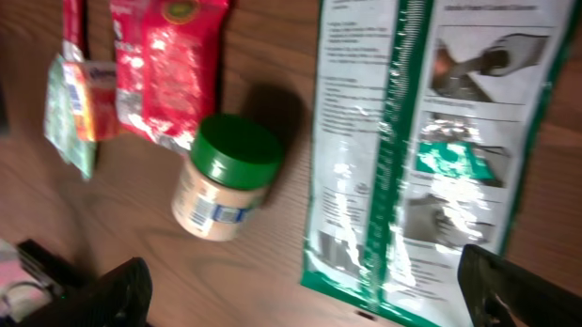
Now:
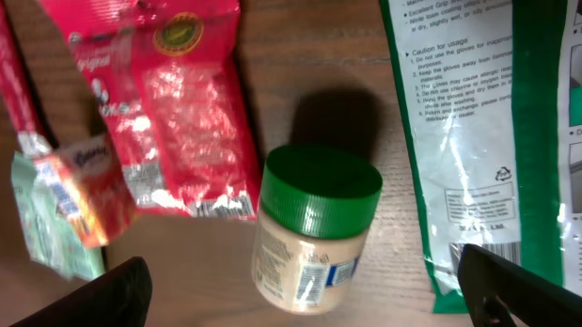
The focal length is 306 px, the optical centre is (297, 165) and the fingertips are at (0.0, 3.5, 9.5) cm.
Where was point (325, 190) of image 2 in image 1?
[230, 151]
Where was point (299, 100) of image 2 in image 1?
[252, 85]
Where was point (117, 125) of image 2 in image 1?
[121, 57]
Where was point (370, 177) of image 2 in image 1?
[271, 154]
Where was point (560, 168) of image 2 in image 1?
[403, 199]
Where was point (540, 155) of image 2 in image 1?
[389, 184]
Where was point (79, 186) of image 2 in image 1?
[87, 93]
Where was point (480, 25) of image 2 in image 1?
[367, 73]
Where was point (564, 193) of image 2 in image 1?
[401, 219]
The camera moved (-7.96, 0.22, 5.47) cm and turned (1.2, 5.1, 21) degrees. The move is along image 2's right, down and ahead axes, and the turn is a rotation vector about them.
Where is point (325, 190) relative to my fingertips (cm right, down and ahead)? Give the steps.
Same point in image 1: (230, 151)
Lens distortion: small
Corrected for the turn = (230, 151) rotated by (-1.2, -5.1, -21) degrees = (202, 188)
Parallax in x = 202 - 325 = -123 px
Pixels from centre = 202 - 297 = -95 px
Depth = (focal length × move right - pixels from centre × move ahead) / parallax = (306 × (-7.96) - (-95) × 5.47) / (-123) = (-2435.76 - (-519.65)) / (-123) = -1916.11 / (-123) = 15.6 cm
Right of the camera = (x - centre x) × depth / focal length = (325 - 297) × 15.6 / 306 = 1.4 cm
Down from the camera = (y - centre y) × depth / focal length = (190 - 165) × 15.6 / 306 = 1.3 cm
Offset = (right, down, depth) - fingertips = (1.4, 1.3, 15.6) - (0.0, 3.5, 9.5) = (1.4, -2.2, 6.1) cm
Would the fingertips close on that exact spot? no
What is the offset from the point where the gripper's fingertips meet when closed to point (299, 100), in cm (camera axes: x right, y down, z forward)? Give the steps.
Same point in image 1: (252, 85)
Lens distortion: small
Corrected for the turn = (252, 85) rotated by (-1.2, -5.1, -21) degrees = (199, 117)
Parallax in x = 199 - 299 = -100 px
Pixels from centre = 199 - 297 = -98 px
Depth = (focal length × move right - pixels from centre × move ahead) / parallax = (306 × (-7.96) - (-98) × 5.47) / (-100) = (-2435.76 - (-536.06)) / (-100) = -1899.7 / (-100) = 19.0 cm
Right of the camera = (x - centre x) × depth / focal length = (299 - 297) × 19.0 / 306 = 0.1 cm
Down from the camera = (y - centre y) × depth / focal length = (100 - 165) × 19.0 / 306 = -4.0 cm
Offset = (right, down, depth) - fingertips = (0.1, -4.0, 19.0) - (0.0, 3.5, 9.5) = (0.1, -7.5, 9.5) cm
Would the fingertips close on that exact spot? no
